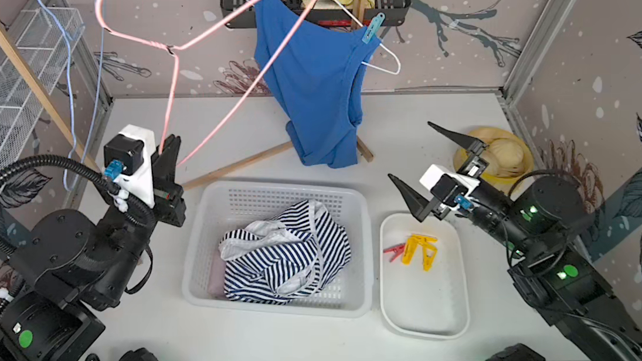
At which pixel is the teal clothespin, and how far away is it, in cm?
(373, 26), 70.9 cm
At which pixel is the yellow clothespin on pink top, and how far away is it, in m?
(429, 250), 0.934 m
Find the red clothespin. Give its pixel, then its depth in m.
(396, 251), 0.922 m
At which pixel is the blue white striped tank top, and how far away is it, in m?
(294, 256), 0.777 m
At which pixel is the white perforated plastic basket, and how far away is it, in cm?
(218, 207), 92.1 cm
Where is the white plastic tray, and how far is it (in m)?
(434, 302), 0.864 m
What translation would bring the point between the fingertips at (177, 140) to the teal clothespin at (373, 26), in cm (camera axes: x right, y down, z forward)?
28.7, -18.8, 15.1
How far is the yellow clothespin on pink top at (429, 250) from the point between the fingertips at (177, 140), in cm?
64.2
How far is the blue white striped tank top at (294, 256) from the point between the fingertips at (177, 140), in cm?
34.5
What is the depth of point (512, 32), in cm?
116.1
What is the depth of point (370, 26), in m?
0.715
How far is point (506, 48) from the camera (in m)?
1.208
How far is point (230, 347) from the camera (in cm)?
81.4
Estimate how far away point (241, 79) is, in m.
1.248
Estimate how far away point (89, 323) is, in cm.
41.3
